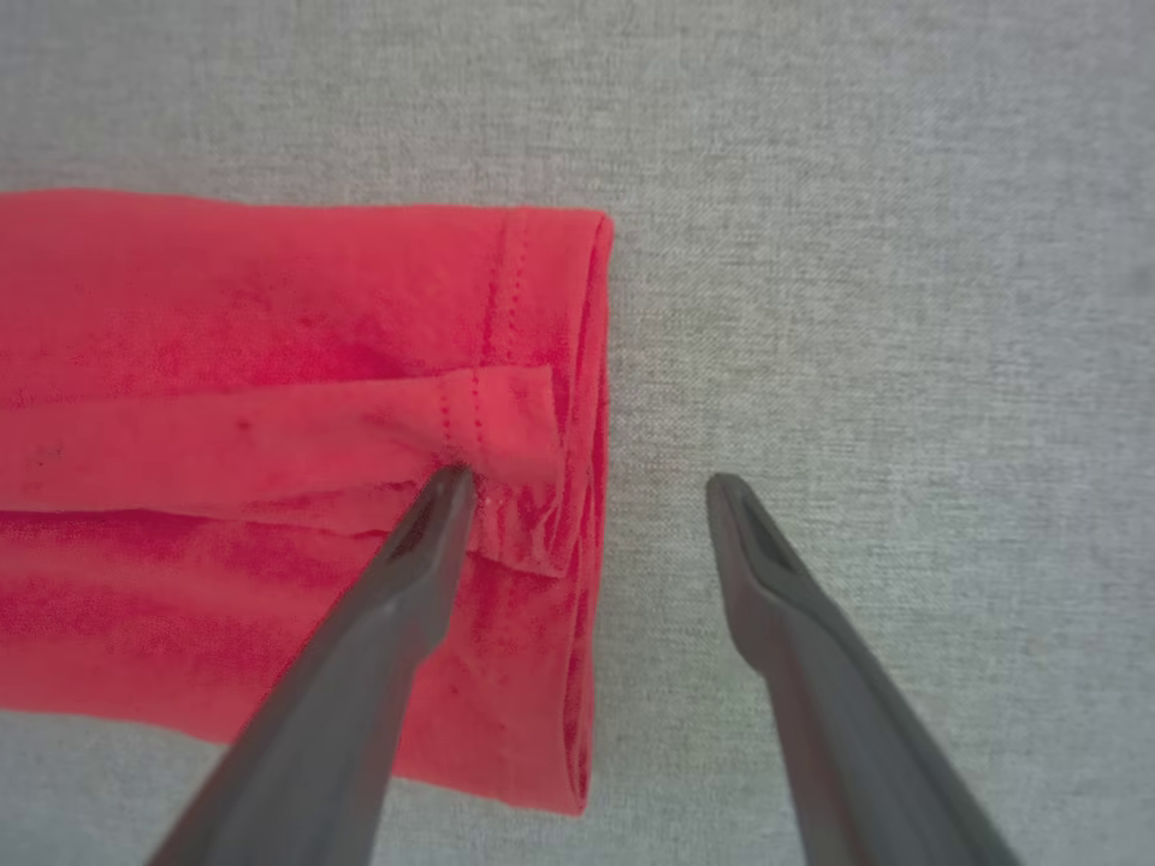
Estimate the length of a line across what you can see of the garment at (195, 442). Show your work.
Actual size ≈ 11.4 cm
Endpoints: (184, 730), (206, 200)
Size in the image = √((206 - 184)² + (730 - 200)²) = 530 px
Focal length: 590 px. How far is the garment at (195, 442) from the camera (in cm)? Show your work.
Depth = focal length · actual size / size in the image = 590 · 11.4 / 530 = 12.7 cm
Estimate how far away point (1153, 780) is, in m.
0.121
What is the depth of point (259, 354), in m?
0.115
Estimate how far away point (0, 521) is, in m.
0.125
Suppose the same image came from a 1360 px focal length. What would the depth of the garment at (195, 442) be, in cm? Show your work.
Depth = focal length · actual size / size in the image = 1360 · 11.4 / 530 = 29.3 cm
